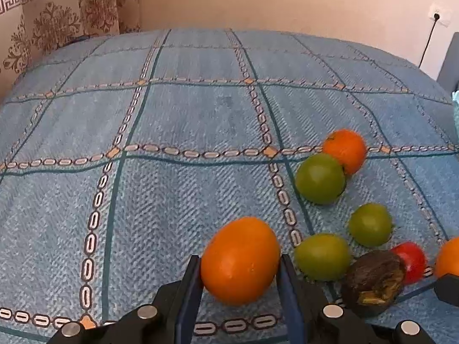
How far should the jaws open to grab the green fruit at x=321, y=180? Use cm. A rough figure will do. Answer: around 3 centimeters
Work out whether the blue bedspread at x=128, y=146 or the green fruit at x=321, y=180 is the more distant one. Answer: the blue bedspread
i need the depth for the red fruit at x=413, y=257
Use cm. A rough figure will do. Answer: around 13 centimeters
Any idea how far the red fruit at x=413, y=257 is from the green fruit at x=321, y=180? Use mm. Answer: around 79 millimeters
